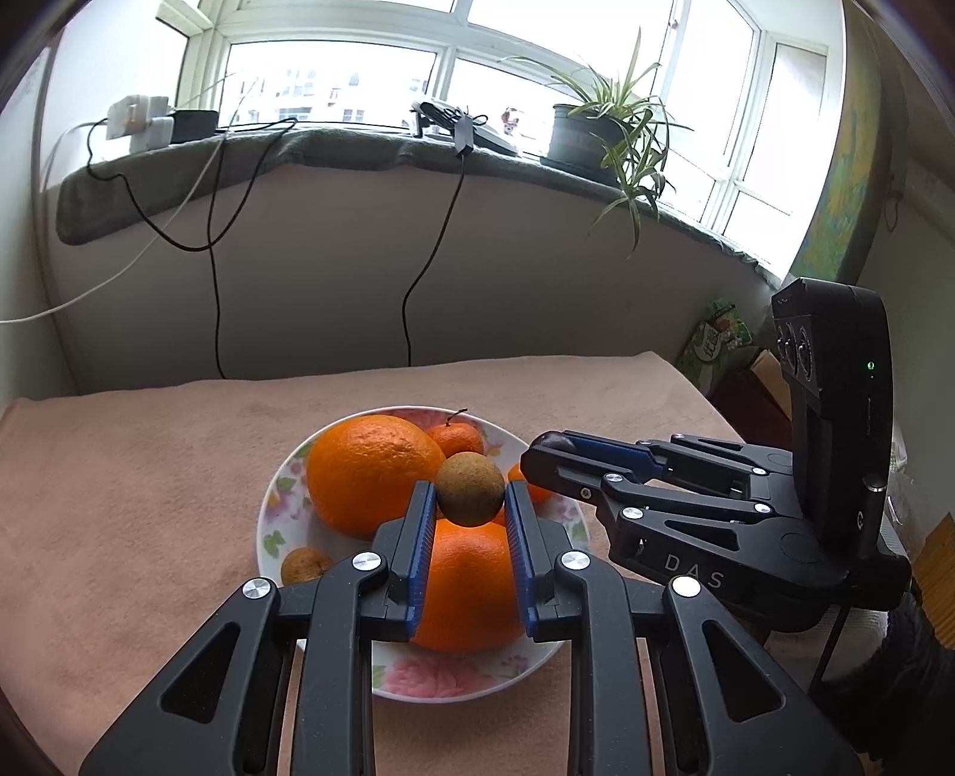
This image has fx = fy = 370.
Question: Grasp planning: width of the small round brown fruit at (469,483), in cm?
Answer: Around 2.3 cm.

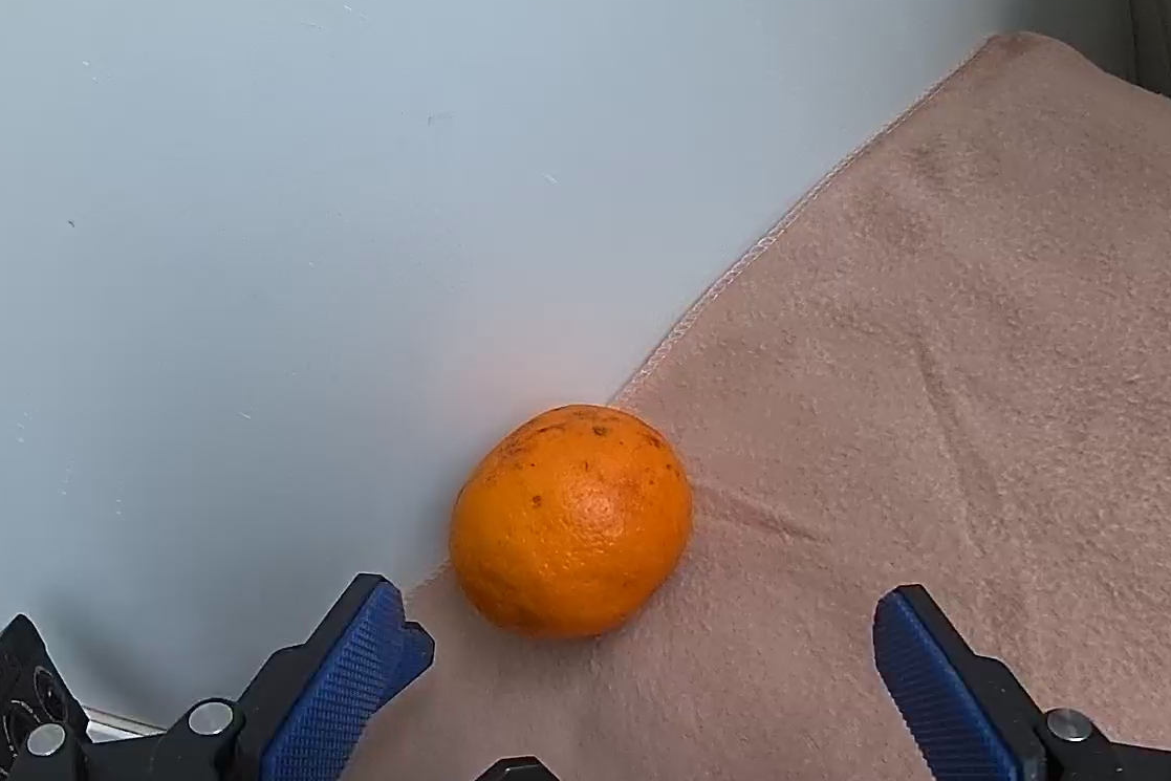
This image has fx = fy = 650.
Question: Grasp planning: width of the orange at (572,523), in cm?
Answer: Around 7.1 cm.

